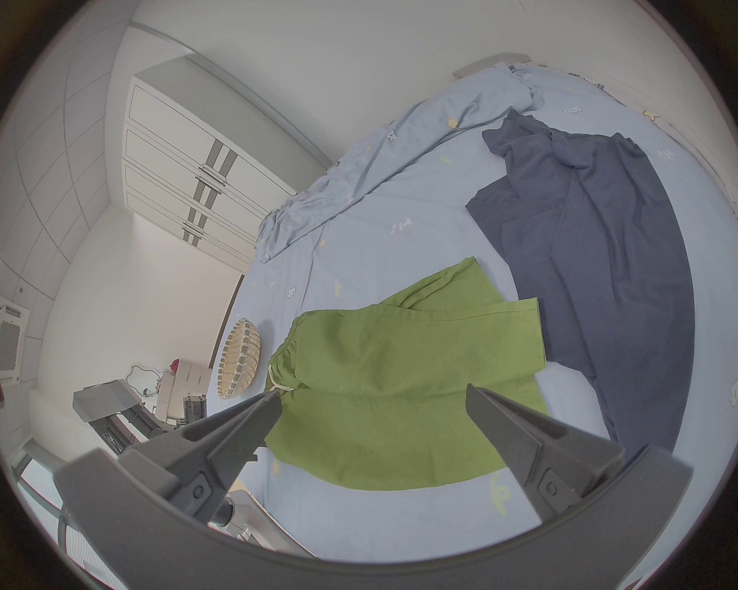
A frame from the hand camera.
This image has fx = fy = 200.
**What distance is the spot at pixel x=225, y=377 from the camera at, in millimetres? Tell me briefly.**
Around 609 mm.

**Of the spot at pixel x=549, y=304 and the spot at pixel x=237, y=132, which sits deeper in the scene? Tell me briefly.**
The spot at pixel x=237, y=132.

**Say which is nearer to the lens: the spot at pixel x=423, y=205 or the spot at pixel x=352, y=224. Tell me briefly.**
The spot at pixel x=423, y=205, it seems.

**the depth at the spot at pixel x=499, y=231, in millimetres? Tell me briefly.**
258 mm.

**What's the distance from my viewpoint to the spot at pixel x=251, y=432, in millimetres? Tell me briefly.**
Looks like 59 mm.

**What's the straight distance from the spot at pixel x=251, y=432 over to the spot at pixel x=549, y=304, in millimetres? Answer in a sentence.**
They're about 277 mm apart.

